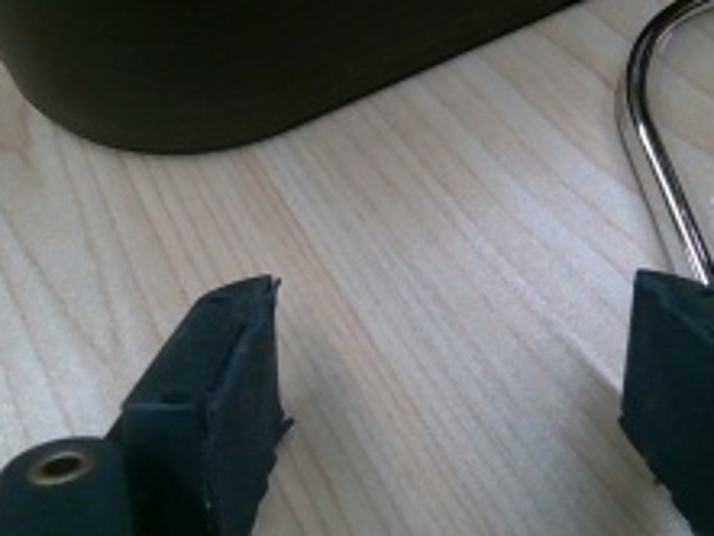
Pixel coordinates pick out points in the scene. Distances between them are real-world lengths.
The segment joining the point at <334, 427> and the point at <292, 385> has a length of 0.010 meters.
The depth of the point at <101, 166> exceeds that of the point at <292, 385> by 0.026 meters.
Along the camera's viewing axis, the point at <334, 427> is 0.107 meters out.
The estimated depth of the point at <686, 534> from the camera is 0.095 meters.
The camera sees the point at <92, 114> at a depth of 0.130 meters.
Looking through the camera, the point at <337, 405> is about 0.108 meters away.
